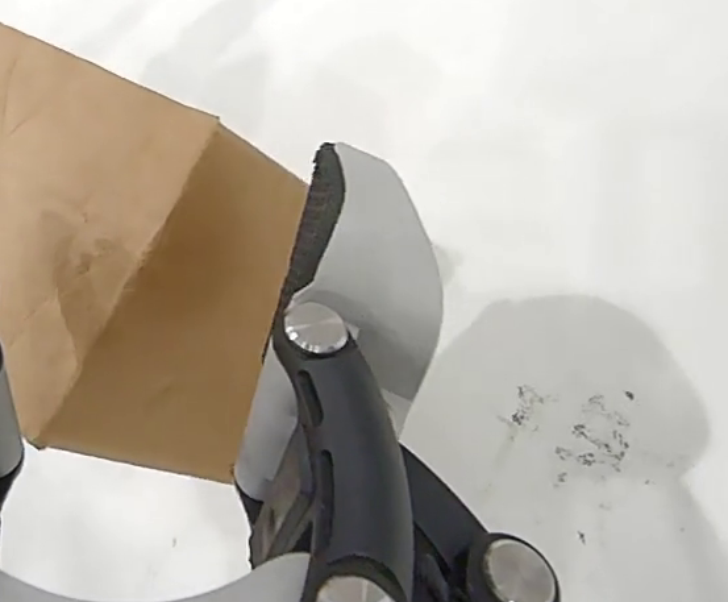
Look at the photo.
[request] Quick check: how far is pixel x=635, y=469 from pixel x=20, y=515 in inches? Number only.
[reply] 8.3
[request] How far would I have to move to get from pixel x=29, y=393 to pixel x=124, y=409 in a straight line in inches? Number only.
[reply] 0.8
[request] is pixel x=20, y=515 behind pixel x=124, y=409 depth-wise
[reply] yes
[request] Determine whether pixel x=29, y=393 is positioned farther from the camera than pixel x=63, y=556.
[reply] no
